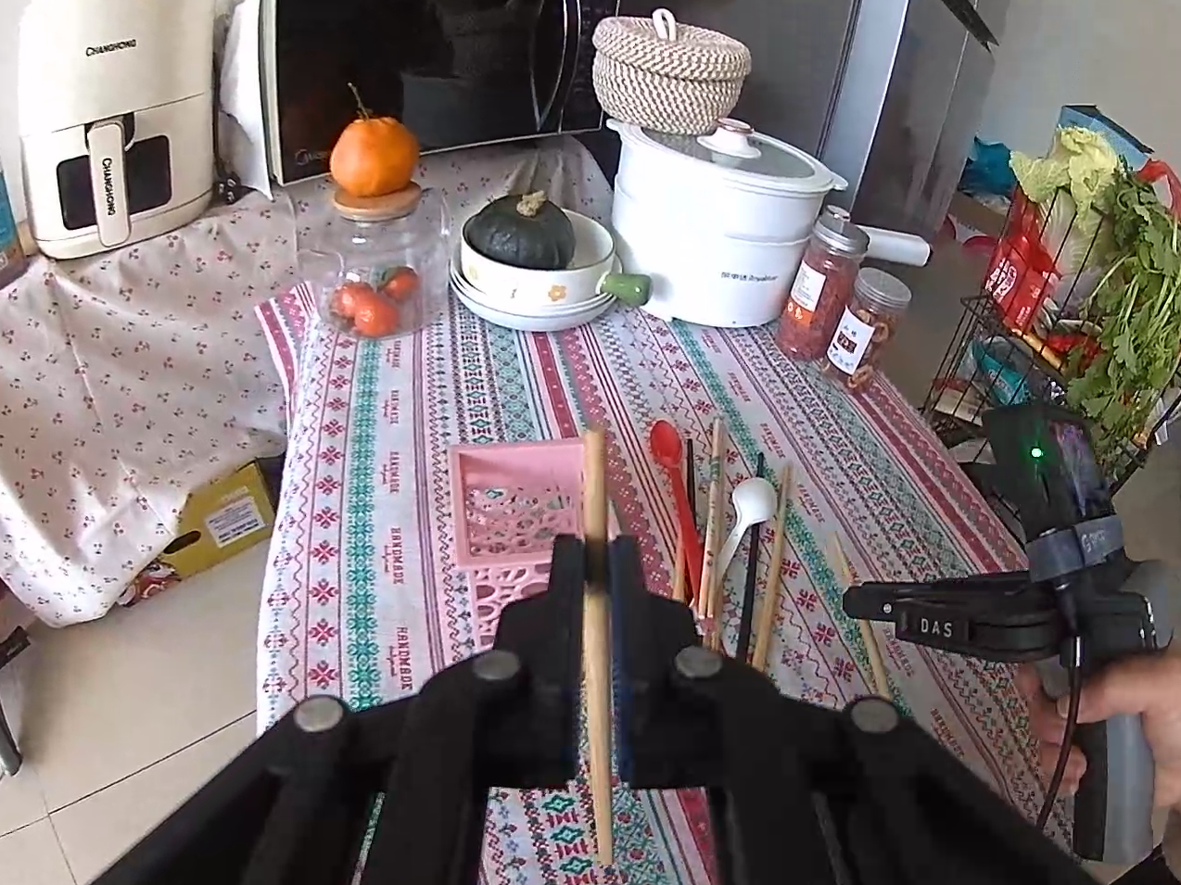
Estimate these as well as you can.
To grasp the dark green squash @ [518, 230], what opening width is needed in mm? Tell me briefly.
Close to 101 millimeters.
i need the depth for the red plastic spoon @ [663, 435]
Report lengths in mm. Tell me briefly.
447 millimeters.
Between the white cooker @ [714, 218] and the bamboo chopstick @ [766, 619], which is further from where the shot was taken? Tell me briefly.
That would be the white cooker.
